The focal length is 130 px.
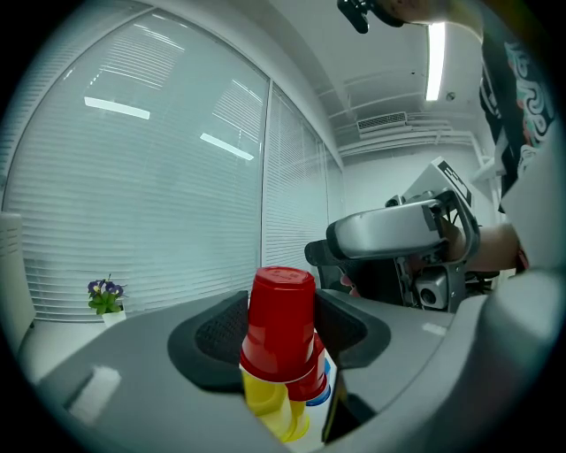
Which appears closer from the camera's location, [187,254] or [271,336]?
[271,336]

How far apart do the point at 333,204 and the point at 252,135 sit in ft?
4.882

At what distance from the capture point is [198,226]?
0.459m

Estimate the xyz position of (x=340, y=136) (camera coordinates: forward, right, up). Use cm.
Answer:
(239.5, 119.7, 188.4)

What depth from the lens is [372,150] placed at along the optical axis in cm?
217.1

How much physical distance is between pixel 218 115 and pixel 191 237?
1.919 feet

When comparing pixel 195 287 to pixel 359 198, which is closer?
pixel 195 287

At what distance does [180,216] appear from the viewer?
0.405 metres

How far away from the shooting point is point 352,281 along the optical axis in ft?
0.380

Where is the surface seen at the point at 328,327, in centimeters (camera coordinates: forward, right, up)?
(7.3, 3.0, -6.8)

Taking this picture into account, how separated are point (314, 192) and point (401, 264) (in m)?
1.279

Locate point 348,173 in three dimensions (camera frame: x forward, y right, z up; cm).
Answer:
(258.6, 140.1, 110.6)

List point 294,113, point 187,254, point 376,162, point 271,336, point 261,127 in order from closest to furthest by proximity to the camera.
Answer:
point 271,336
point 187,254
point 261,127
point 294,113
point 376,162

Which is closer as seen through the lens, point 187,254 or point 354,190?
point 187,254

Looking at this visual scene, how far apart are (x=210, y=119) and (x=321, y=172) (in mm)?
1327

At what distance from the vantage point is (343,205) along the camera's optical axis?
2.413 meters

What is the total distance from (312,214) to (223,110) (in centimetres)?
105.4

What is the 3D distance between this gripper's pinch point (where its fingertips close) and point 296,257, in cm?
91.0

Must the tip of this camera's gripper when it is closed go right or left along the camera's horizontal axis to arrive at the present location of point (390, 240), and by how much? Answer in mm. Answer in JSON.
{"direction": "right", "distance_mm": 47}

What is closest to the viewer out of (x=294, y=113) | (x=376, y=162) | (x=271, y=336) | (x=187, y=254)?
(x=271, y=336)

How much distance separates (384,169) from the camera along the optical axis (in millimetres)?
2211

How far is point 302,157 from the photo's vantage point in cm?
117.2

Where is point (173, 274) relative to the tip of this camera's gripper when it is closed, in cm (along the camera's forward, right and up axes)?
(26.2, -39.2, -12.0)

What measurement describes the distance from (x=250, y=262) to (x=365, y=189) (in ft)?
8.761

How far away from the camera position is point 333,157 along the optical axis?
81.99 inches

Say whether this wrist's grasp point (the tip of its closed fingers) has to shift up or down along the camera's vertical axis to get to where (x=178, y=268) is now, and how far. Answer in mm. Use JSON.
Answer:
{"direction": "down", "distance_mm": 100}

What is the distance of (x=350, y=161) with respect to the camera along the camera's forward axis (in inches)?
101.81
